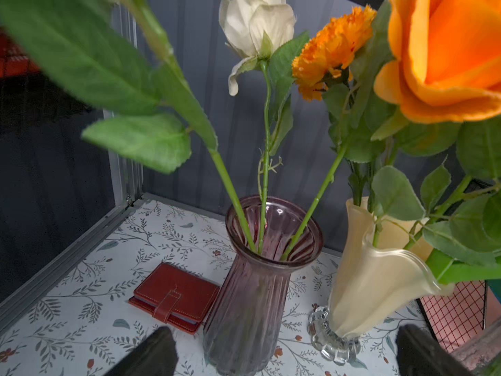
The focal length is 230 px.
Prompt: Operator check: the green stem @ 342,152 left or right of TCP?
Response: right

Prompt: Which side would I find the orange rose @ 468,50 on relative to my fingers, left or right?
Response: right

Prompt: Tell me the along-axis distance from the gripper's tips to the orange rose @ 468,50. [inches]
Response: approximately 1.4 in

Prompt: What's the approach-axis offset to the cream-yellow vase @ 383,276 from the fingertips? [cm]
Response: approximately 12.9 cm

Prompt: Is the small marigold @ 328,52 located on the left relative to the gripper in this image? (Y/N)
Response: N

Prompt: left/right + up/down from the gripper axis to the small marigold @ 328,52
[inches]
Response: right by 1.3 in, up by 4.1 in

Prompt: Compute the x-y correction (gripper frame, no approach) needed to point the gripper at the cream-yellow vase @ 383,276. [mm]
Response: right by 109 mm, down by 89 mm

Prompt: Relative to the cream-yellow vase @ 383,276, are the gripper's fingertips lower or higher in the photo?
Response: lower

